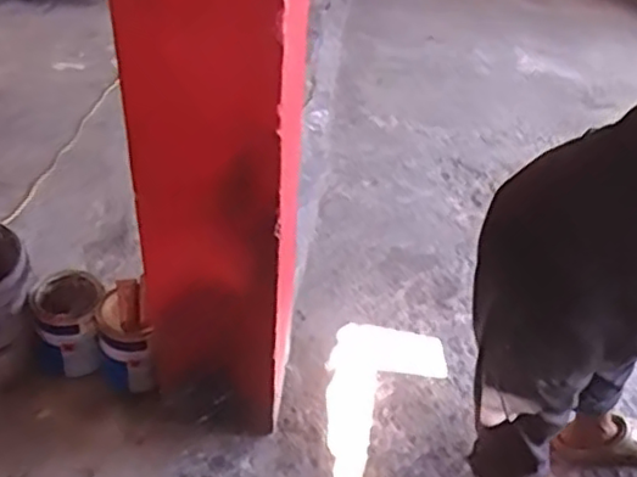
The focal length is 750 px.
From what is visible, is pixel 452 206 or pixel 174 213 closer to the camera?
pixel 174 213

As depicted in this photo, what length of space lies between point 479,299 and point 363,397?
27.23 inches

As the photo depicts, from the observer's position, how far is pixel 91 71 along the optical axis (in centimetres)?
279.3

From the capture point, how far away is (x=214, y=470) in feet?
5.221

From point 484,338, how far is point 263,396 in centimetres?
61.9

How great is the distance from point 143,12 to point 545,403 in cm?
85.7

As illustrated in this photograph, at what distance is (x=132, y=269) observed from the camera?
78.15 inches

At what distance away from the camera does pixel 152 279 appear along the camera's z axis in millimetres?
1482

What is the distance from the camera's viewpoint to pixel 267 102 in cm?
116.0

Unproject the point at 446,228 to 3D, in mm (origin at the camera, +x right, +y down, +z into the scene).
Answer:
(390, -32, 2278)

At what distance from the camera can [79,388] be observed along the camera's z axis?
65.56 inches

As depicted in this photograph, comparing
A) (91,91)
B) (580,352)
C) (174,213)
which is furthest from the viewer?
(91,91)

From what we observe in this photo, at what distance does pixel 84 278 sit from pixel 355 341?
2.264 feet

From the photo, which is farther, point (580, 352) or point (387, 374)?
point (387, 374)

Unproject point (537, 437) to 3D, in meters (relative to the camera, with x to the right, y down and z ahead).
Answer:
(0.385, 0.350, 1.312)

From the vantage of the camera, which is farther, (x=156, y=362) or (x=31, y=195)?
(x=31, y=195)

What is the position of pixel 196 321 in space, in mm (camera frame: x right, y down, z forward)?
(-252, 172, 1542)

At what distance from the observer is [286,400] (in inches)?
68.27

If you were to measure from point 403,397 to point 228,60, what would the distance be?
994 mm

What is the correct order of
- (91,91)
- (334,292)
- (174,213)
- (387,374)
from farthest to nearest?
(91,91) → (334,292) → (387,374) → (174,213)

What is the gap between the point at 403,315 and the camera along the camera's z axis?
2.021m

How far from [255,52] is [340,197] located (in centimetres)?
131.9

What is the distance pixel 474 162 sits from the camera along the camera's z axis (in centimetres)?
263.7
